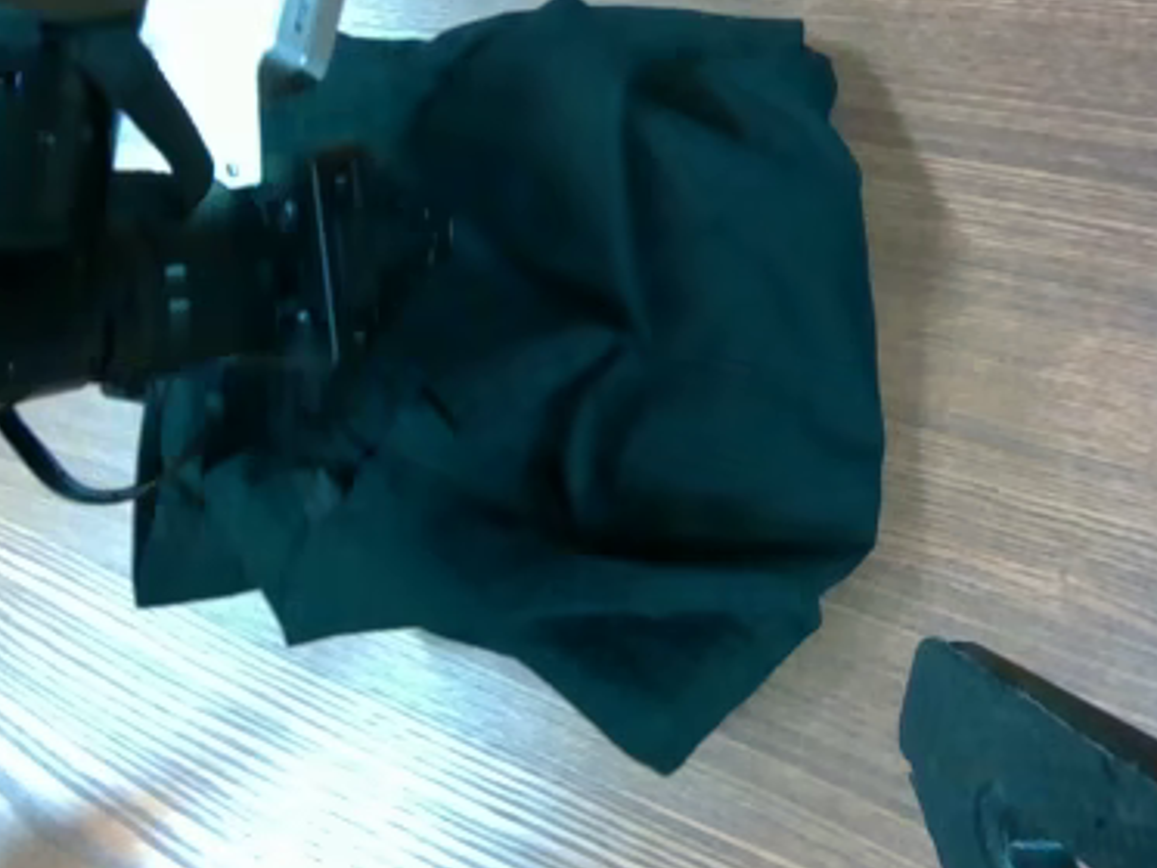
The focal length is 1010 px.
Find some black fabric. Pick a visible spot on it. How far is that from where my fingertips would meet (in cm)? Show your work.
Where the fingertips would meet: pixel (440, 686), depth ≈ 9.5 cm
Black fabric: pixel (572, 491), depth ≈ 37.4 cm
Ahead = object depth - fingertip depth = 37.4 - 9.5 = 27.9 cm
Right of the fingertips ≈ 4.8 cm
Down from the fingertips ≈ 3.0 cm
Total distance = sqrt(ahead^2 + right^2 + down^2) = sqrt(27.9^2 + 4.8^2 + 3.0^2) = 28.5 cm
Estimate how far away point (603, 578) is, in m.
0.351
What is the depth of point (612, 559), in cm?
35.9
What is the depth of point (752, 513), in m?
0.355
